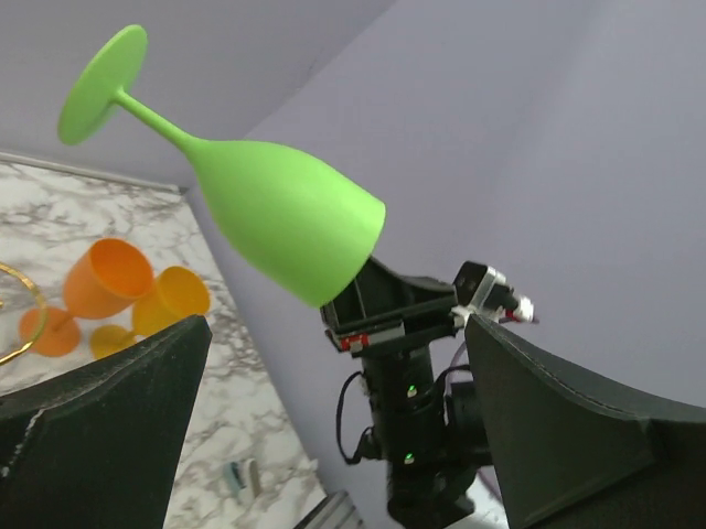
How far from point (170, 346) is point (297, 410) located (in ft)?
2.740

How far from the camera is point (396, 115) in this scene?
0.795 meters

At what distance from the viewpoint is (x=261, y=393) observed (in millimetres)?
838

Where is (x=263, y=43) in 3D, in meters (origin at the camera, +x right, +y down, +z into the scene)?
(-0.159, -0.385, 0.729)

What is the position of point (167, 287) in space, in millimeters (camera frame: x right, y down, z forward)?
(-257, 23, 584)

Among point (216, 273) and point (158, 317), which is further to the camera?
point (216, 273)

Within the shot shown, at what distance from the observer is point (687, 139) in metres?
0.601

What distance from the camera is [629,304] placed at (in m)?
0.641

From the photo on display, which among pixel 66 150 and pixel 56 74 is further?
pixel 66 150

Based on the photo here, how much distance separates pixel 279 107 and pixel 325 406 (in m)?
0.627

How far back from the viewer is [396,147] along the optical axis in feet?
2.619

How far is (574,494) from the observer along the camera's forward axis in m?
0.078

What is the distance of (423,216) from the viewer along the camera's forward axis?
0.779 m

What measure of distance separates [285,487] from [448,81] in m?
0.769

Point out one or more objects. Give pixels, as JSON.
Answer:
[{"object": "green wine glass", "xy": [281, 215]}]

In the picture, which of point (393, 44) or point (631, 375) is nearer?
point (631, 375)

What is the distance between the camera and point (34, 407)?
7.4 cm

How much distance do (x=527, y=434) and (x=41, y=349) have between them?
635 mm
